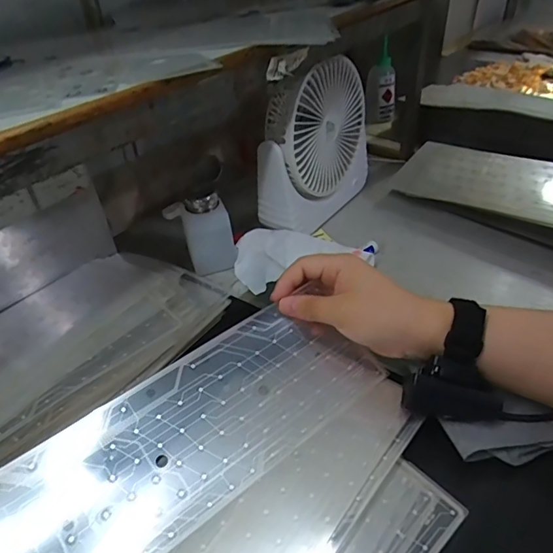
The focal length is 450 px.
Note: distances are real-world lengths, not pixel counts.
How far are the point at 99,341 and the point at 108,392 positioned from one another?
0.046 metres

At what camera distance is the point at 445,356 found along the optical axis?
361 mm

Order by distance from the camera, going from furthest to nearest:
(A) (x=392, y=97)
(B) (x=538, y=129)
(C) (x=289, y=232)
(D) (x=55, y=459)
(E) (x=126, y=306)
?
(A) (x=392, y=97) → (B) (x=538, y=129) → (C) (x=289, y=232) → (E) (x=126, y=306) → (D) (x=55, y=459)

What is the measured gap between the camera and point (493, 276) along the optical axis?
1.744ft

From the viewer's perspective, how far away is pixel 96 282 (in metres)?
0.488

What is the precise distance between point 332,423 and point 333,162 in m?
0.355

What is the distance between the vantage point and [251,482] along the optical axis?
32.7 cm

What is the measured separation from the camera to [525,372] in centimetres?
35.2

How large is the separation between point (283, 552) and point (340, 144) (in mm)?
474

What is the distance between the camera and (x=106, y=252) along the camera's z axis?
21.31 inches

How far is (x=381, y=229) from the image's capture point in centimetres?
60.3

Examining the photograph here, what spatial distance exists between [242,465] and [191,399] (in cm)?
6.4

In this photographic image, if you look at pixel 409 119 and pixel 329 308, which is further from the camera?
pixel 409 119

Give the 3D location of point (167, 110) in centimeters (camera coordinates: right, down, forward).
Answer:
(-8.5, -12.9, 34.6)

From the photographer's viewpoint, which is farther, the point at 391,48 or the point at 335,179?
the point at 391,48

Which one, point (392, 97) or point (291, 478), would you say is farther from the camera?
point (392, 97)

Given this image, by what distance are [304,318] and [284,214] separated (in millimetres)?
205

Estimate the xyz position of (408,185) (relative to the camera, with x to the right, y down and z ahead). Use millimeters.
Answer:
(187, -129, 632)

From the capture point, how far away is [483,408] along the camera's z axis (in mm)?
349

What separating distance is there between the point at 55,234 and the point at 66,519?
0.972ft

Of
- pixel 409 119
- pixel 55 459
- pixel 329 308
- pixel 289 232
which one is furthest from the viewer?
pixel 409 119

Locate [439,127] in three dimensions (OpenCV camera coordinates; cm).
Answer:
(28.9, -26.4, 79.5)

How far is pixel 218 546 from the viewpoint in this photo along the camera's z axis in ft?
0.974
